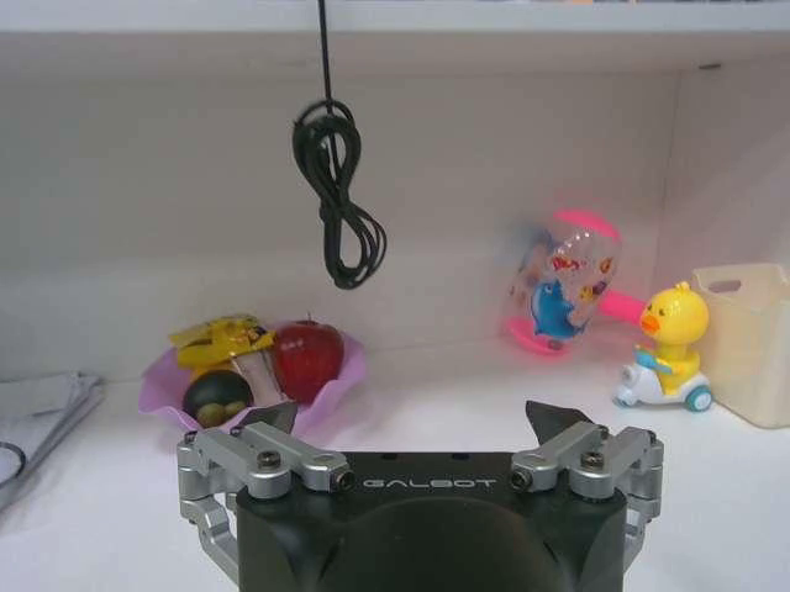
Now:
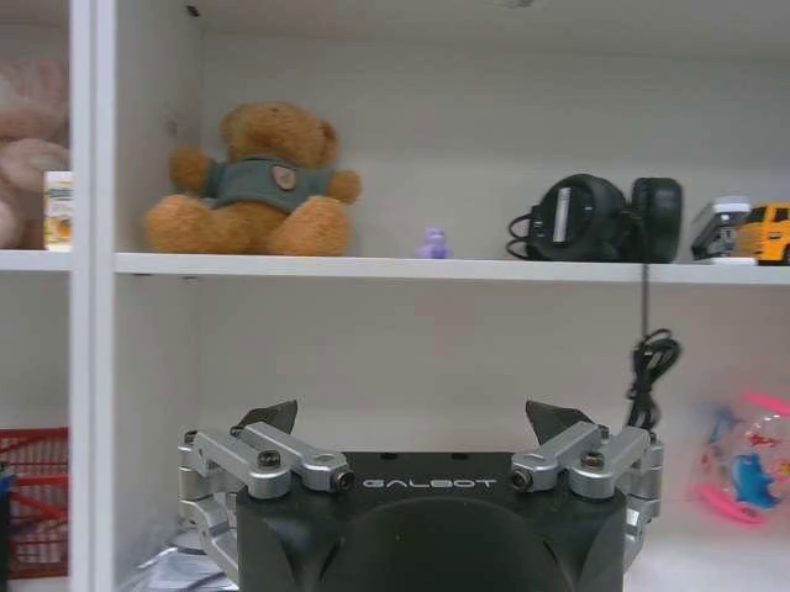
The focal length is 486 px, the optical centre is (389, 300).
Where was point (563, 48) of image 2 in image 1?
out of view
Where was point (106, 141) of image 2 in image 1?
out of view
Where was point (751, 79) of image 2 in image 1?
out of view
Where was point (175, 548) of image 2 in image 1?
out of view
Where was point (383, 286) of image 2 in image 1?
[63, 89]
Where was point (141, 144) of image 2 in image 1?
out of view
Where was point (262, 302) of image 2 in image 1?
out of view
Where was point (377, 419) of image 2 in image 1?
[101, 276]
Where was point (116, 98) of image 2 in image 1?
out of view
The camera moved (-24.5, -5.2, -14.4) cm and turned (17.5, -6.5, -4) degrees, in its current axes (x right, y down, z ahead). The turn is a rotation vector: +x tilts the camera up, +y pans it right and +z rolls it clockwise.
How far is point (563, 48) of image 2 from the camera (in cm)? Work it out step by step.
Match in image 1: out of view, so can't triangulate
Estimated depth ≈ 69.2 cm
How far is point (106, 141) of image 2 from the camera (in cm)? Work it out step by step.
Match in image 1: out of view, so can't triangulate
Estimated depth ≈ 43.6 cm
